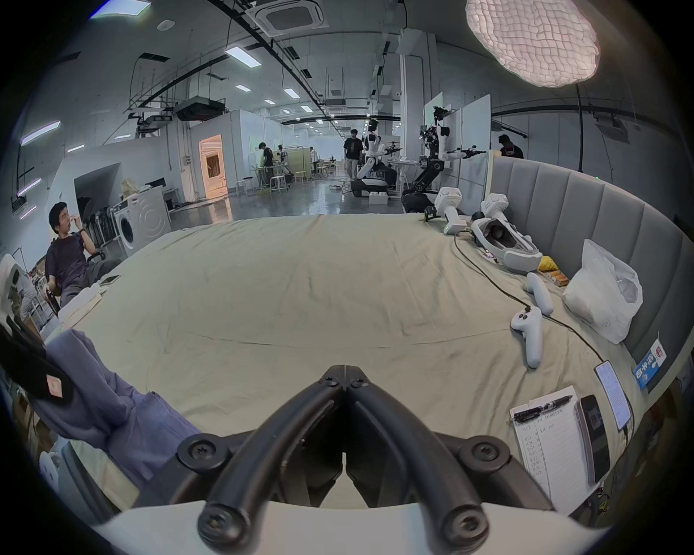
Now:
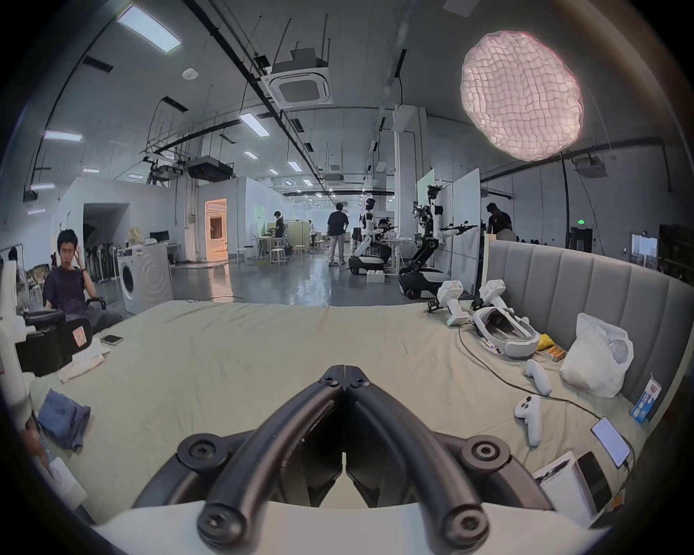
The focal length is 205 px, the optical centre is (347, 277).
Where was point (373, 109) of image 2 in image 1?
[376, 33]
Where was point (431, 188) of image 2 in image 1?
[437, 109]
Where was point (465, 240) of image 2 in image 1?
[472, 166]
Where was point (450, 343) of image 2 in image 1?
[444, 246]
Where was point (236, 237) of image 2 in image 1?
[234, 171]
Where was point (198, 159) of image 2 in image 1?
[187, 102]
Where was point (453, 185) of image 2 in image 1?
[462, 110]
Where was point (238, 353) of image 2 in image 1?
[224, 259]
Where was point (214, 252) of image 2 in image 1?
[213, 190]
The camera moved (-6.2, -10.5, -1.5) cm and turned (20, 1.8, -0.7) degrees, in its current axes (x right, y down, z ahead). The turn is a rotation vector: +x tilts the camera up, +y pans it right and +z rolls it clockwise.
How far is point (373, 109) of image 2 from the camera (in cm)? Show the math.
In image 1: (376, 33)
Lens distortion: too large to triangulate
Depth ≈ 490.1 cm
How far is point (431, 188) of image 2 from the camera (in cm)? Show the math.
In image 1: (437, 109)
Lens distortion: too large to triangulate
Depth ≈ 244.9 cm
